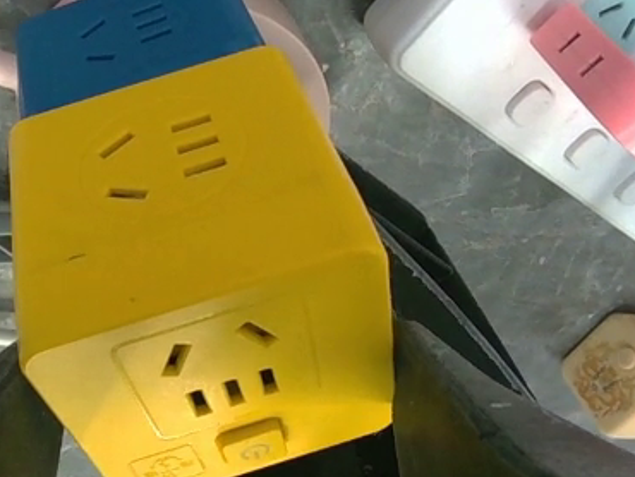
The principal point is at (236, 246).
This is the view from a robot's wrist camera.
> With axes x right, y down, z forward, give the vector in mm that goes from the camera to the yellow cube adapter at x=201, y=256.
-5, 2, 116
